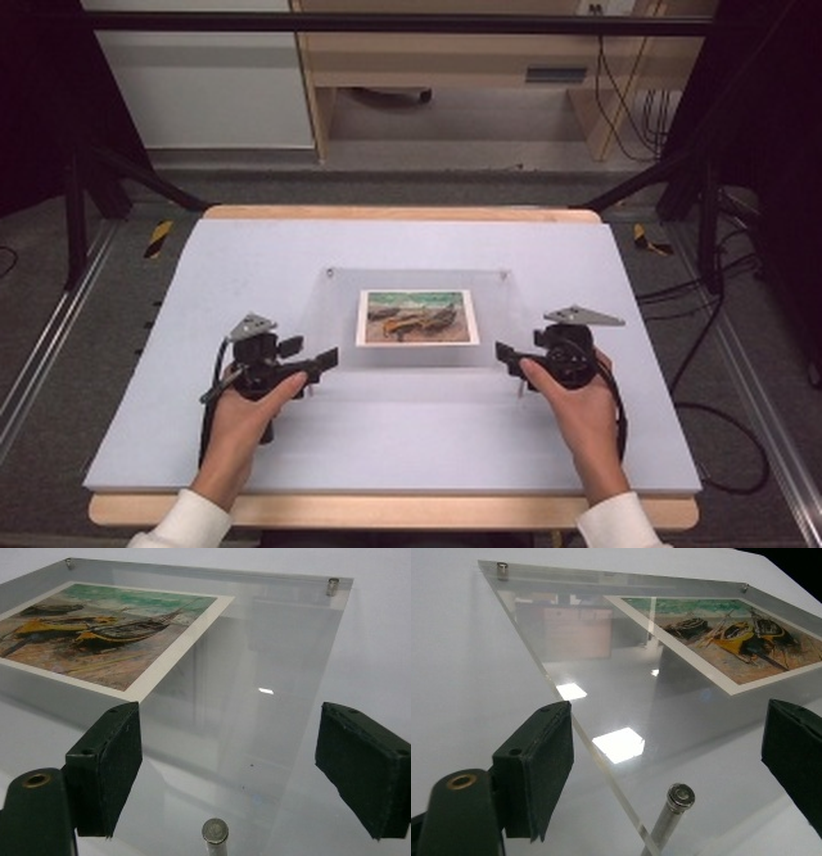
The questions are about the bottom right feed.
**How far from point (439, 692) is the corner pin located at (673, 804)? Use centimetres. Reply in plain English.**
As the crow flies, the corner pin located at (673, 804) to point (439, 692) is 14.4 cm.

**Quick one: depth of point (422, 777)? Use centimetres. Reply in plain English.**
The range from the camera to point (422, 777) is 12.9 cm.

**Estimate depth: point (484, 616). Use centimetres. Reply in plain English.**
The distance between the lens and point (484, 616) is 20.3 cm.

**How far back from the lens is the corner pin located at (673, 804)? Use centimetres. Reply in plain English.**
The camera's distance to the corner pin located at (673, 804) comes out to 6.8 cm.

